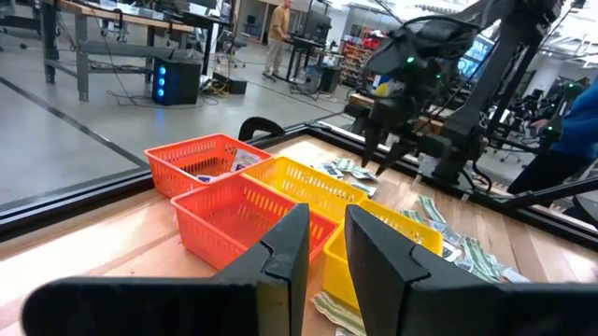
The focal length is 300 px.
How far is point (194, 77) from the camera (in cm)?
302.8
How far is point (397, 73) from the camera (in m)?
0.452
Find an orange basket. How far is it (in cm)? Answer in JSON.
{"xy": [192, 158], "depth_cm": 46.6}
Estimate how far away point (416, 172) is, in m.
0.699
